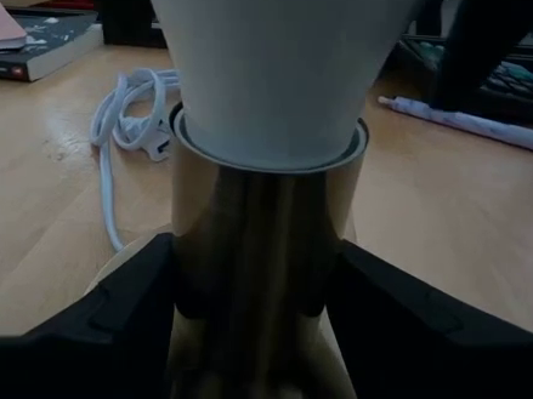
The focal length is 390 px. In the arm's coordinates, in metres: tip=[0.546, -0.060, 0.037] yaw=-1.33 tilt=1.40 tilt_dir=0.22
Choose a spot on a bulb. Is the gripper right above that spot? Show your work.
Bulb: at (270, 46)
Going straight down, the gripper lands at: (237, 332)
Gap right in the image ≈ -0.006 m (as if seen from straight overhead; perspective puts the point's pixel right of the landing spot)
Gap up in the image ≈ -0.024 m (as if seen from straight overhead; perspective puts the point's pixel above the landing spot)
Image right, in the arm's axes = (cos(yaw), sin(yaw)) = (cos(-1.33), sin(-1.33)) = (0.238, -0.971)
Image up, in the arm's axes = (-sin(yaw), cos(yaw)) = (0.971, 0.238)
Move = gap right × image right + gap up × image up = -0.006 × (0.238, -0.971) + (-0.024) × (0.971, 0.238) = (-0.025, 0.000) m
New position = tip + move = (0.546, -0.060) + (-0.025, 0.000) = (0.521, -0.060) m
Length of the move = √((-0.025)² + 0.000²) = 0.025 m
Lined up (within 0.02 m)? 0.025 ≥ 0.02, so no
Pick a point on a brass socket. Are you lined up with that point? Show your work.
Brass socket: at (261, 264)
Going straight down, the gripper lands at: (237, 332)
Gap right in the image ≈ -0.002 m
Gap up in the image ≈ -0.024 m (as if seen from straight overhead; perspective puts the point's pixel above the landing spot)
Image right, in the arm's axes = (cos(yaw), sin(yaw)) = (cos(-1.33), sin(-1.33)) = (0.238, -0.971)
Image up, in the arm's axes = (-sin(yaw), cos(yaw)) = (0.971, 0.238)
Move = gap right × image right + gap up × image up = -0.002 × (0.238, -0.971) + (-0.024) × (0.971, 0.238) = (-0.024, -0.004) m
New position = tip + move = (0.546, -0.060) + (-0.024, -0.004) = (0.522, -0.064) m
Length of the move = √((-0.024)² + (-0.004)²) = 0.024 m
Lined up (within 0.02 m)? 0.024 ≥ 0.02, so no
